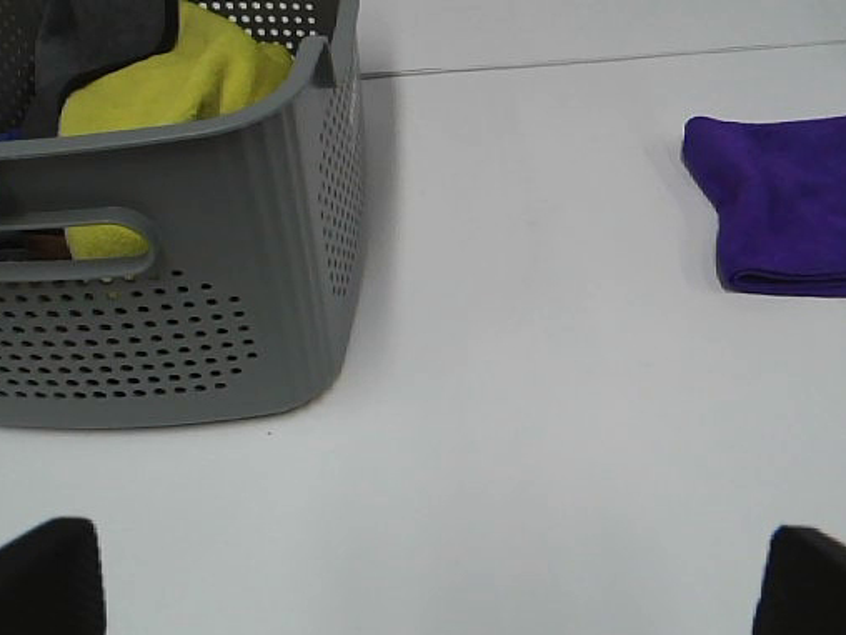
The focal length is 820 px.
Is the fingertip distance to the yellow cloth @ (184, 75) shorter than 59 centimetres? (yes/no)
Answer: yes
